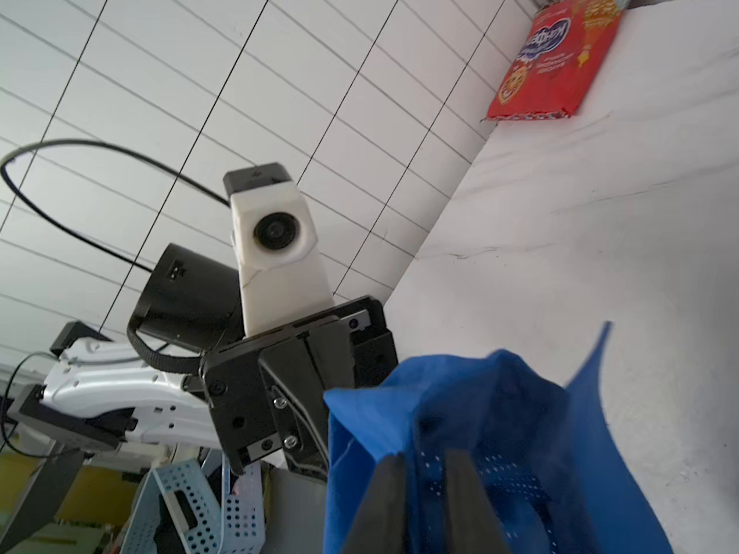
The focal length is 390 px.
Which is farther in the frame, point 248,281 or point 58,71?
point 58,71

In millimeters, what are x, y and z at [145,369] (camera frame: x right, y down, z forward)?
(-223, 85, 439)

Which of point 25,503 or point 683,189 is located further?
point 25,503

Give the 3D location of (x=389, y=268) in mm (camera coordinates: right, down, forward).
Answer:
(47, -20, 841)

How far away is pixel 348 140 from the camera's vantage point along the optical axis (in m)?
0.722

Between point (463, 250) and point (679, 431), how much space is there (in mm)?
412

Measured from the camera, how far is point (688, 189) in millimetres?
353

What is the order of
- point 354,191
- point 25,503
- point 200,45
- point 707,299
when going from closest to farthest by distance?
point 707,299
point 200,45
point 354,191
point 25,503

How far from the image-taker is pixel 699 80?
382 millimetres

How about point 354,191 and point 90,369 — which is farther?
point 354,191

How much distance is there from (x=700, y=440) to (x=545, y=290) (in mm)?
221

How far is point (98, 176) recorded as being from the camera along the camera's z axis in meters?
0.663

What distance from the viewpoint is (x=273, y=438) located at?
0.219 metres

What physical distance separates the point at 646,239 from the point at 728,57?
21.2 centimetres

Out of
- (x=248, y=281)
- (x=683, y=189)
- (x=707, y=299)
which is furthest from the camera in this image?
(x=683, y=189)

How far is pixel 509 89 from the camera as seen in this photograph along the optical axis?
0.659 m

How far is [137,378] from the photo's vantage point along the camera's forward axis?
1.454 ft

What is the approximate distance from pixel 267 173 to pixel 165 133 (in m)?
0.559

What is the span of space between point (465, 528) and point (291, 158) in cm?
70.6

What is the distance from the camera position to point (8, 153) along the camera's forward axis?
0.627m

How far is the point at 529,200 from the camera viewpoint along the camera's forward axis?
1.837 feet

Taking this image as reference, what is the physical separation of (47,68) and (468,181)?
664 mm

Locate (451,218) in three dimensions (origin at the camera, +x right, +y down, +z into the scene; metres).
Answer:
(0.161, -0.108, 0.738)
